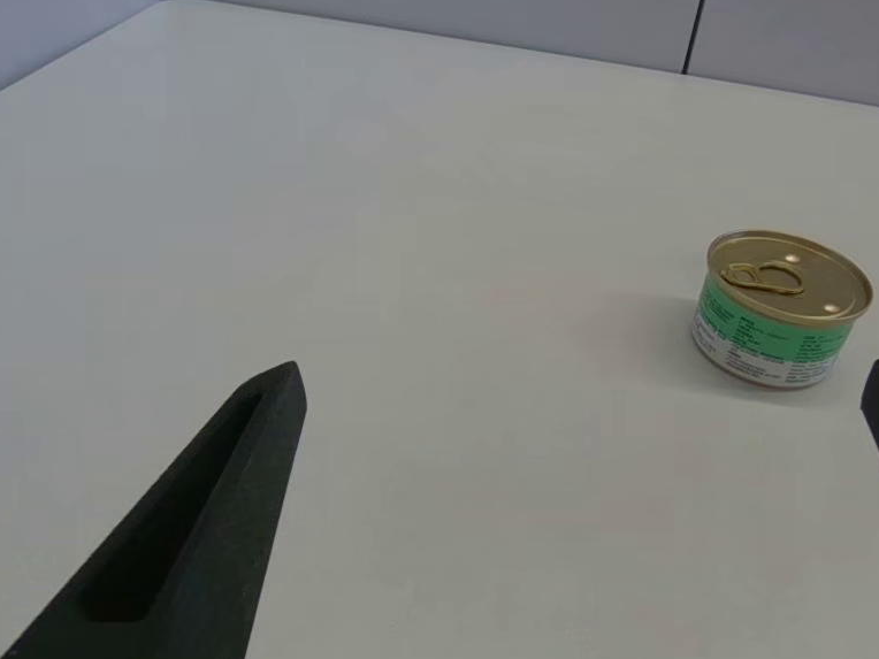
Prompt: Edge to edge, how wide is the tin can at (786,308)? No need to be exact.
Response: 6 centimetres

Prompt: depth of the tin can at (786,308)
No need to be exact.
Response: 28 centimetres

